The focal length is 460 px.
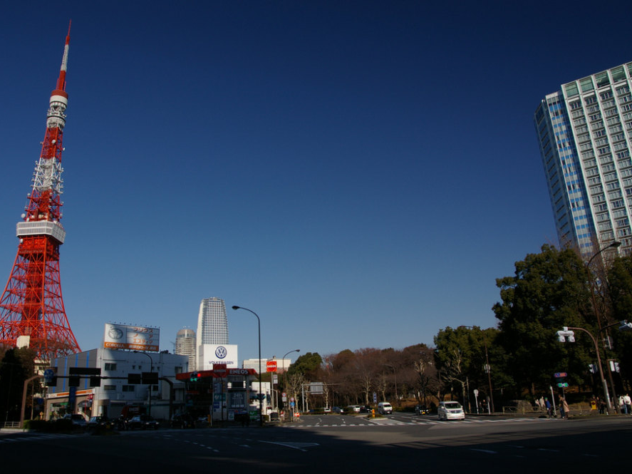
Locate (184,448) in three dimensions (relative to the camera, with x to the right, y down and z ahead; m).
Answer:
(-6.18, 9.91, 21.28)

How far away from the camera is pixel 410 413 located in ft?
213

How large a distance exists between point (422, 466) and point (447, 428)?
17802 millimetres

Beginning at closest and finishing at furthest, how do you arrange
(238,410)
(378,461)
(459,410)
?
(378,461) < (459,410) < (238,410)

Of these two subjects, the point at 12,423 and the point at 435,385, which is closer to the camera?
the point at 12,423

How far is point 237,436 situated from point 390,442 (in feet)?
43.7

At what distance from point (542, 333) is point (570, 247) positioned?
1036 centimetres

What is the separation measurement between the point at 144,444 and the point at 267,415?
3688cm

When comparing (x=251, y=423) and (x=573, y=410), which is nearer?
(x=573, y=410)

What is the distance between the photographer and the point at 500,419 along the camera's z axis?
3780 cm

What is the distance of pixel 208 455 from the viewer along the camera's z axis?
58.3 feet

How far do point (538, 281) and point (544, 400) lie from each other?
1141 cm

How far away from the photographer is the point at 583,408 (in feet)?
142

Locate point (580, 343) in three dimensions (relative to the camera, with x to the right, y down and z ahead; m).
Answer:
(23.26, 9.37, 41.10)

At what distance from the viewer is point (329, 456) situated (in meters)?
15.6

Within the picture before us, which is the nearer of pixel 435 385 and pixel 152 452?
pixel 152 452

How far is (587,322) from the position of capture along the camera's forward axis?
44.6 metres

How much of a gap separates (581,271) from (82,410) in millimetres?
70029

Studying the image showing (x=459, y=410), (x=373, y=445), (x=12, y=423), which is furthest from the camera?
(x=12, y=423)

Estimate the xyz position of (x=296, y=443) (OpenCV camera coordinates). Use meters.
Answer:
(-0.96, 9.80, 21.71)

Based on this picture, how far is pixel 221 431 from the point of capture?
124 ft

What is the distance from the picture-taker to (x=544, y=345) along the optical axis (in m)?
43.1

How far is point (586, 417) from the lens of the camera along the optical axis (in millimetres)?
30275
